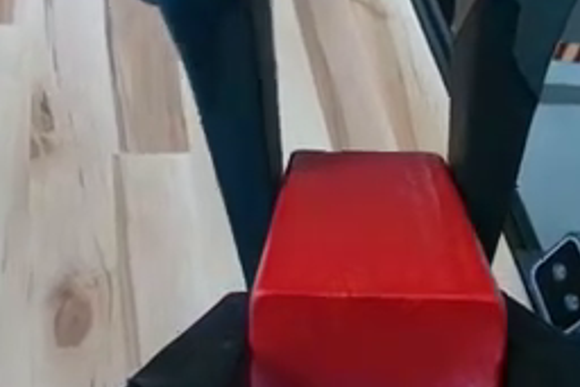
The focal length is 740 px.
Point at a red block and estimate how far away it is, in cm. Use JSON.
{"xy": [377, 311], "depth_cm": 8.7}
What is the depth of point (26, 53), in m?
0.444
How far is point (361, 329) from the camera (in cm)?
8.7
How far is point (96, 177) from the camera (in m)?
0.403
